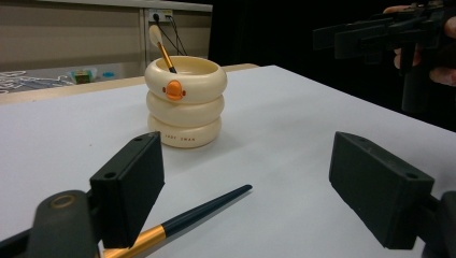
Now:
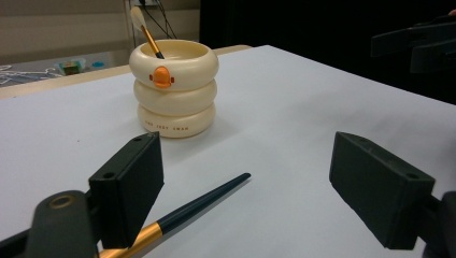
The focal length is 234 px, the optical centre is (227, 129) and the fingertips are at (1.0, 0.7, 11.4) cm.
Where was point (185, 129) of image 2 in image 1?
[192, 140]
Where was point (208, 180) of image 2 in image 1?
[211, 189]
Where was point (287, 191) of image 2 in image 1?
[287, 203]
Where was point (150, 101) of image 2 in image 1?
[160, 112]
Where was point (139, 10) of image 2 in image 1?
[157, 28]
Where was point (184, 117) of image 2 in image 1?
[192, 129]
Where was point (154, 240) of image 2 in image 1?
[157, 242]
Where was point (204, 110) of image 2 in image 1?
[211, 123]
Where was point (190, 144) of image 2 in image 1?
[196, 154]
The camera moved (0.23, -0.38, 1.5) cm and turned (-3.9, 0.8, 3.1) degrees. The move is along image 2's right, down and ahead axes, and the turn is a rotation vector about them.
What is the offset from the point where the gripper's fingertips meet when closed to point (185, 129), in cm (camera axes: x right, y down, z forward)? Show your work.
In image 1: (192, 140)
Lens distortion: small
Without the rotation = (192, 140) rotated by (3.9, -0.8, -3.1) degrees = (189, 126)
Parallax in x = 189 - 185 = 4 px, too small to triangulate
Depth ≈ 27.9 cm
Right of the camera = (x - centre x) * depth / focal length = (185 - 227) * 27.9 / 234 = -5.0 cm
Down from the camera = (y - centre y) * depth / focal length = (129 - 129) * 27.9 / 234 = 0.0 cm
Offset = (right, down, depth) - fingertips = (-5.0, 0.0, 27.9) - (1.0, 0.7, 11.4) = (-6.0, -0.7, 16.5) cm
Is that point where the fingertips would close? no
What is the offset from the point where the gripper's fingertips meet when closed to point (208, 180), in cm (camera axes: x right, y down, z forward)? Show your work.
In image 1: (211, 189)
Lens distortion: small
Without the rotation = (211, 189) rotated by (3.9, -0.8, -3.1) degrees = (211, 173)
Parallax in y = 173 - 180 = -7 px, too small to triangulate
Depth ≈ 24.1 cm
Right of the camera = (x - centre x) * depth / focal length = (208 - 227) * 24.1 / 234 = -2.0 cm
Down from the camera = (y - centre y) * depth / focal length = (180 - 129) * 24.1 / 234 = 5.3 cm
Offset = (right, down, depth) - fingertips = (-2.0, 5.3, 24.1) - (1.0, 0.7, 11.4) = (-3.0, 4.6, 12.7) cm
Is that point where the fingertips would close? no
